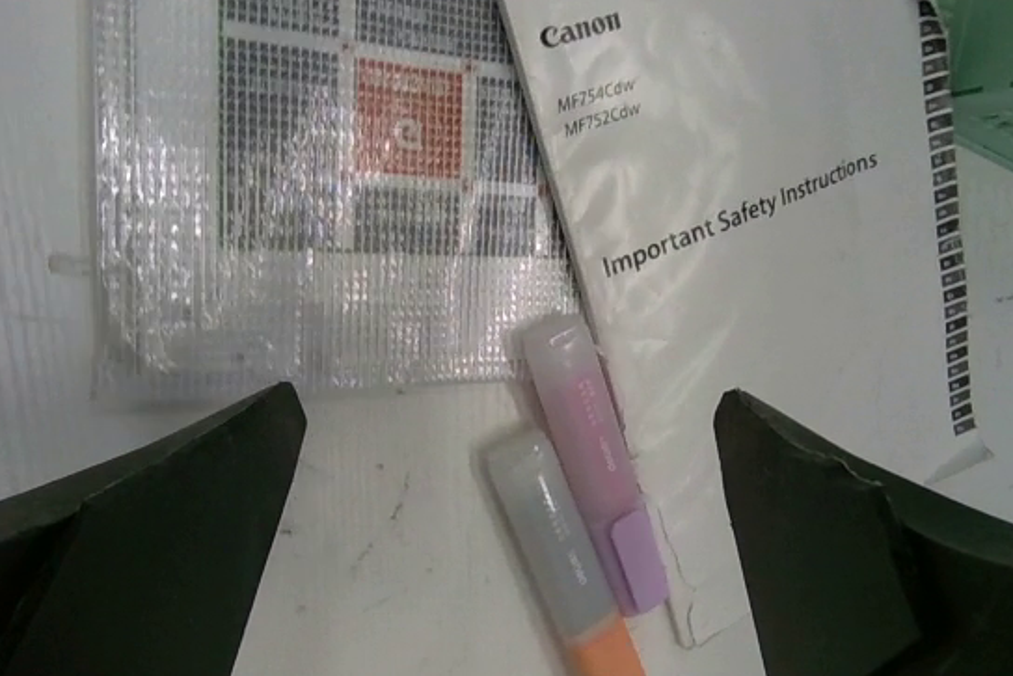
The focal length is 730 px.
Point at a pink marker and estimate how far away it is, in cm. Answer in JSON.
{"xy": [559, 347], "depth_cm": 24.9}
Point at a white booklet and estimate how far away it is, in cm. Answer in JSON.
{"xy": [736, 90], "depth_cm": 26.2}
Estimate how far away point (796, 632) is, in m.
0.11
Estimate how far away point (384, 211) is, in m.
0.22
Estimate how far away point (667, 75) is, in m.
0.25
